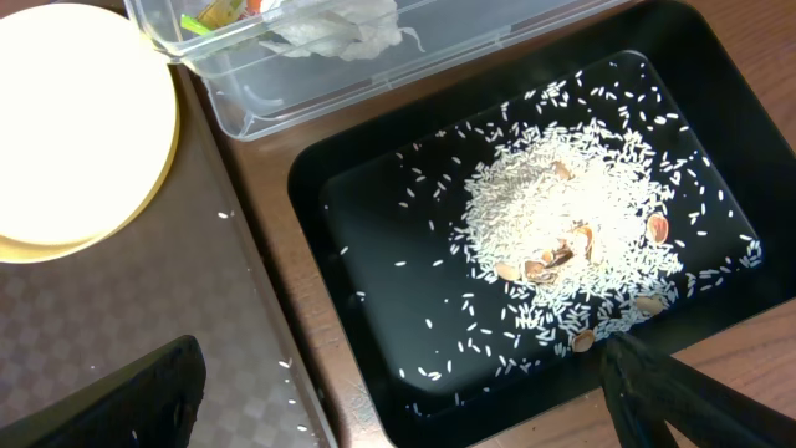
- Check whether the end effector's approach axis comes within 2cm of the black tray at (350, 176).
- No.
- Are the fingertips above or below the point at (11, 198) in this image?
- The fingertips appear below the point at (11, 198) in the image.
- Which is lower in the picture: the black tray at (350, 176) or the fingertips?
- In the picture, the fingertips appear lower than the black tray at (350, 176).
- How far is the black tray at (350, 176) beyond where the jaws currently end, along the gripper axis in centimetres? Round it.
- In the gripper's forward direction, the gap from the tips to the black tray at (350, 176) measures 19cm.
